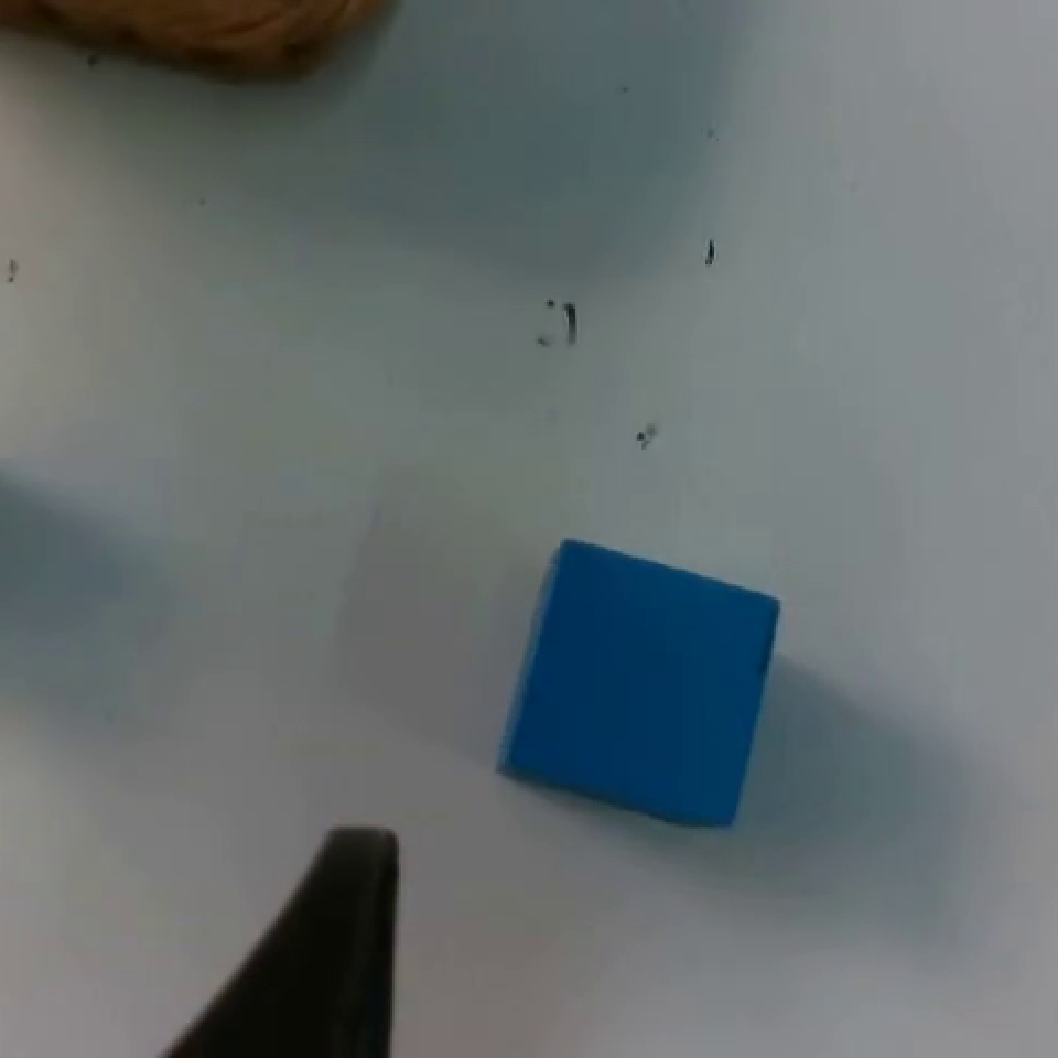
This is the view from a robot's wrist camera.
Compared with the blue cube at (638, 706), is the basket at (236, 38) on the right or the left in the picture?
Left
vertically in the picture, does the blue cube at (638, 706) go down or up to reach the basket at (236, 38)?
Up
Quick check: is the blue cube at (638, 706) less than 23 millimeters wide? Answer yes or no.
No
